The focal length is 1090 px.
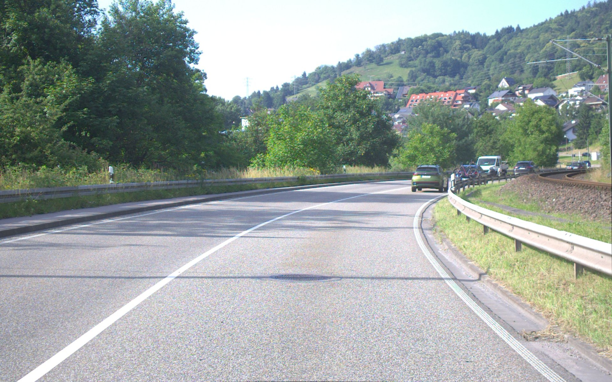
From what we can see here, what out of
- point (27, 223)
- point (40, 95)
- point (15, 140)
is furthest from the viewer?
point (40, 95)

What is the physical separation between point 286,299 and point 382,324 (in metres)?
1.98

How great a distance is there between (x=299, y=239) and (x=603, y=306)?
1244 cm

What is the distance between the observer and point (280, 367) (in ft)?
27.5

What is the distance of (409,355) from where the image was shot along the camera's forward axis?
29.9ft

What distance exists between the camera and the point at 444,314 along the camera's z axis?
1177 cm

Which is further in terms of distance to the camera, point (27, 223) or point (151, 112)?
point (151, 112)

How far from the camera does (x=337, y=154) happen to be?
7565 centimetres

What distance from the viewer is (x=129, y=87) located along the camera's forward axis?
4350 cm

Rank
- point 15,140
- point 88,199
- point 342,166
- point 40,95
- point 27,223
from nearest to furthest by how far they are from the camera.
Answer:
1. point 27,223
2. point 88,199
3. point 15,140
4. point 40,95
5. point 342,166

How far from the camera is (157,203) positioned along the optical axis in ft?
116

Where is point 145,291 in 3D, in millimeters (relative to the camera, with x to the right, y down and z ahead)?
(-1900, 1249, 13095)

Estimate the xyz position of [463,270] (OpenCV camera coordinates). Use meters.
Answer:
(2.46, 1.28, 16.81)

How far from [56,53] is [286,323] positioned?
114 ft

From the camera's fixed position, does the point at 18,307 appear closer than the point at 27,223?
Yes

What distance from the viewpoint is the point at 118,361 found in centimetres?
869

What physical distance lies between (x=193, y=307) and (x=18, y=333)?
2.43 m

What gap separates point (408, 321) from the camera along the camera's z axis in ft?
36.1

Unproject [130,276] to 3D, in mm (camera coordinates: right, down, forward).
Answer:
(-2362, 1208, 14836)

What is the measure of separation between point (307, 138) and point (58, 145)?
36.6m

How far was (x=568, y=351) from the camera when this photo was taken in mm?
9475

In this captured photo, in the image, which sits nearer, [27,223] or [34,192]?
[27,223]

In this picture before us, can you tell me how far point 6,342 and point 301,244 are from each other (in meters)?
12.1
